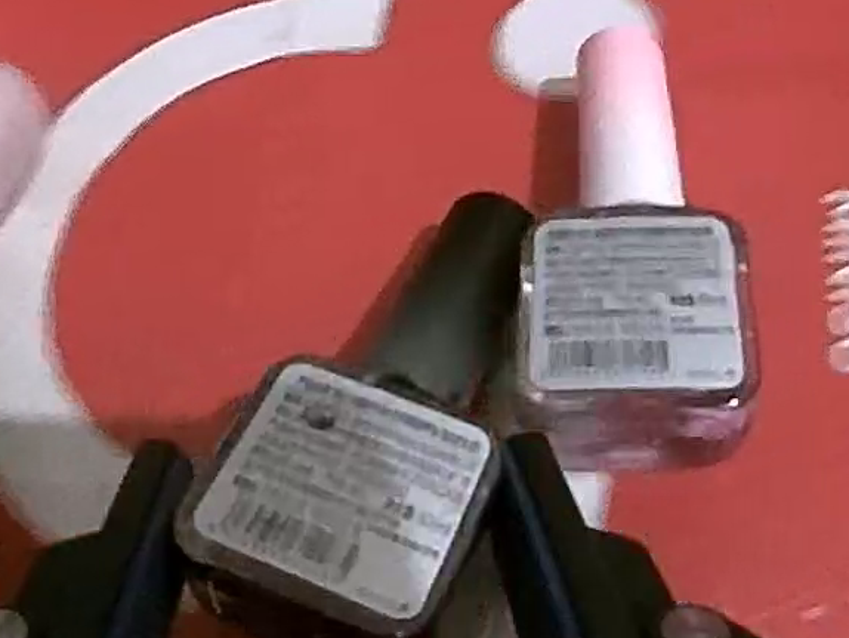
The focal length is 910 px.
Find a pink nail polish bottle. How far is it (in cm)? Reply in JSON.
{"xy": [632, 329], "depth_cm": 11.9}
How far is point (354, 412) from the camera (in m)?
0.111
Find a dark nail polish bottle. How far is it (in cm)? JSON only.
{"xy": [336, 506], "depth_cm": 10.2}
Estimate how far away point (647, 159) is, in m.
0.138
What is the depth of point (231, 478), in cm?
10.5
